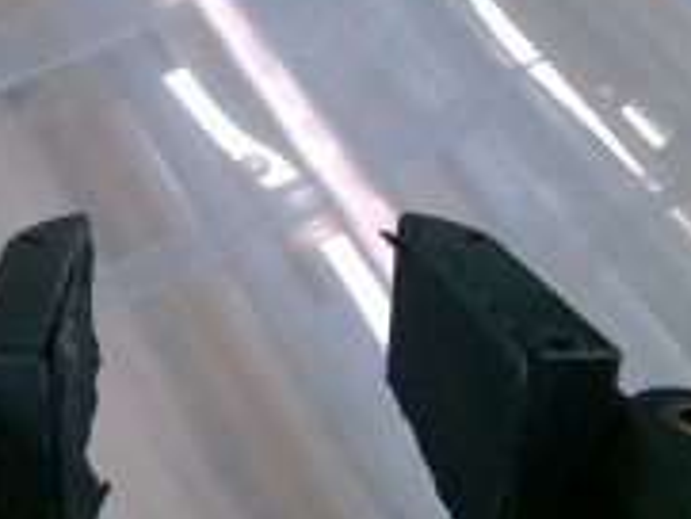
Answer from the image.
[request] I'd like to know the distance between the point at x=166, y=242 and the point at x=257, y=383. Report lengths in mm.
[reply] Roughly 73 mm.
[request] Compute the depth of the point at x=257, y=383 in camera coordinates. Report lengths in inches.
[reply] Close to 13.3 in.
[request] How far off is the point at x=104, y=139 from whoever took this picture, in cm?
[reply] 36.9 cm.
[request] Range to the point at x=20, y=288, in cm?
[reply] 8.2 cm from the camera.
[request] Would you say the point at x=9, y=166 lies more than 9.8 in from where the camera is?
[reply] yes
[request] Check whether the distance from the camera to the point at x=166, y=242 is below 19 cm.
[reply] no
